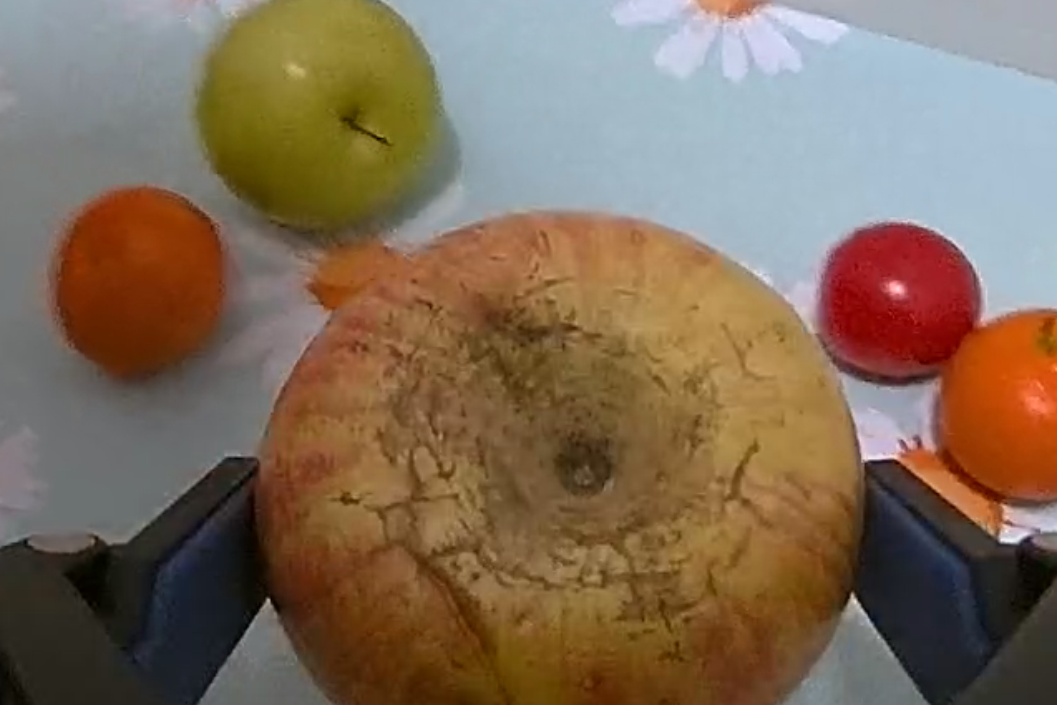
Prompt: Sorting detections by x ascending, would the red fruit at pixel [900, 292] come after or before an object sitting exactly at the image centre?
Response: after

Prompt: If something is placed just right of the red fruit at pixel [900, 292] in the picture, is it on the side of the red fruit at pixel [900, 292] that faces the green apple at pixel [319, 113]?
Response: no

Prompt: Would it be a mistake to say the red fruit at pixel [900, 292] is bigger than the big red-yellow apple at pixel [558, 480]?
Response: yes

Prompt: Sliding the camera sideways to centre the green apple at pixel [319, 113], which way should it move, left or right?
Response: left

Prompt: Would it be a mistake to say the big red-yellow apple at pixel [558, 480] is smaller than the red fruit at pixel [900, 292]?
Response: yes

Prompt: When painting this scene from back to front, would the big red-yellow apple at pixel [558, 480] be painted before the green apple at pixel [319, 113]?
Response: no

